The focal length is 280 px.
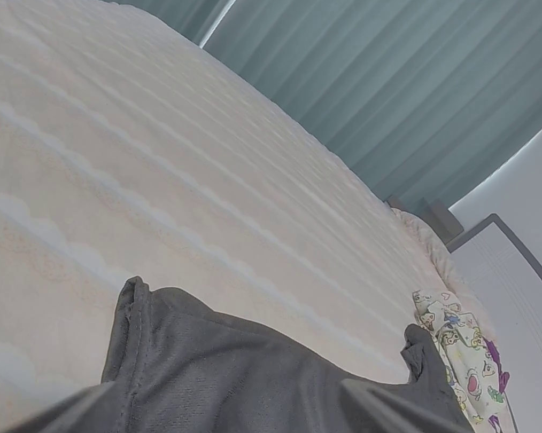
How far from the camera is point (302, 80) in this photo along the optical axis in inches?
55.04

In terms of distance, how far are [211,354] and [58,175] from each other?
16.9 cm

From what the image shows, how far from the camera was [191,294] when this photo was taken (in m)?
0.188

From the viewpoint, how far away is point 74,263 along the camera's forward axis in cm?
13.7

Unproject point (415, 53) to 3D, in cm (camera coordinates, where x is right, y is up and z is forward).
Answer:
(76.8, 85.4, 130.1)

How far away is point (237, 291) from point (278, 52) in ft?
4.643

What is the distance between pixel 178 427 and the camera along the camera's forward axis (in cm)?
10.9

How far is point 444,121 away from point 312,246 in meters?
1.587

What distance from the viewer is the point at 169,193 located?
0.815 feet

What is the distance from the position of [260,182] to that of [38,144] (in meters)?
0.297

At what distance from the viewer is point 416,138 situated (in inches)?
61.66

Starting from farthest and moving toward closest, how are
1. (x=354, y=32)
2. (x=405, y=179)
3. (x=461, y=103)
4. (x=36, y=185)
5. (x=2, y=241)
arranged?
(x=405, y=179), (x=461, y=103), (x=354, y=32), (x=36, y=185), (x=2, y=241)

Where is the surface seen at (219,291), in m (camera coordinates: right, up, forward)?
(-0.040, -0.059, 0.210)

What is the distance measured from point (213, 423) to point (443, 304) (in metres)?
0.638

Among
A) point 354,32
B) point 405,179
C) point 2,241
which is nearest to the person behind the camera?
point 2,241

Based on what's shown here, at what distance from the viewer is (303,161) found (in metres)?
0.722

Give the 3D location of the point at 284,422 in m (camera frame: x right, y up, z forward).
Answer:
(0.014, -0.138, 0.158)

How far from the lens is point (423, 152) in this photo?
1614 mm

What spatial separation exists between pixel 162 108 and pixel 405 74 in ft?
4.780

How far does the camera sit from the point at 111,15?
0.597 metres

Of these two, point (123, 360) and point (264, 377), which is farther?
point (264, 377)

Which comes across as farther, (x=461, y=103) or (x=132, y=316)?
(x=461, y=103)

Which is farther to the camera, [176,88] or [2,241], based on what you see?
[176,88]
